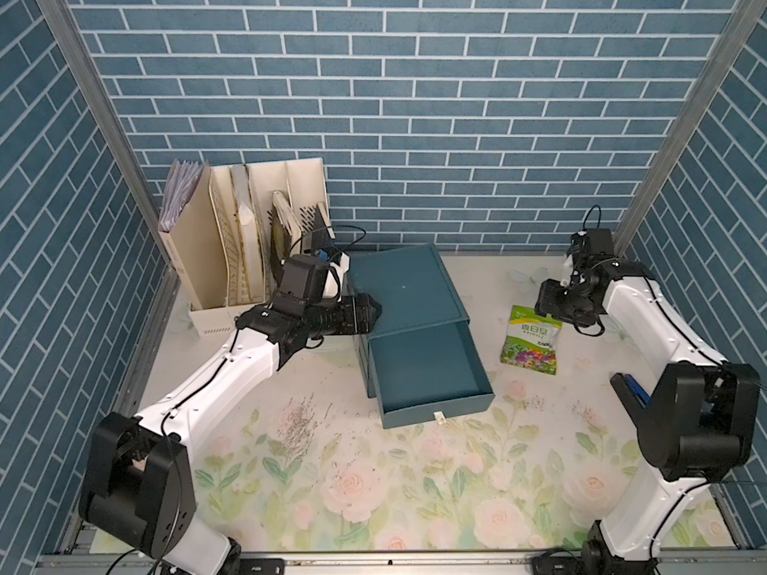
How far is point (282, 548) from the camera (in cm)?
79.0
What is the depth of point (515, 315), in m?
1.108
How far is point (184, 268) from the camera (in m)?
0.913
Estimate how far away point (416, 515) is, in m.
0.826
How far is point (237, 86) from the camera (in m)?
0.923
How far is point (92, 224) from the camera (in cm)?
93.0
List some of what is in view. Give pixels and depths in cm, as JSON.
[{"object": "dark striped notebook", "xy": [311, 217], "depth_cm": 117.5}, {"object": "purple folder stack", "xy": [184, 177], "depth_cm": 95.6}, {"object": "white file organizer", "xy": [222, 239], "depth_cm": 104.1}]
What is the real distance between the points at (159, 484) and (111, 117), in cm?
82.3
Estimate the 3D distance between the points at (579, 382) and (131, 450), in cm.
86.6
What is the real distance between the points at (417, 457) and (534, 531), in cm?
23.7
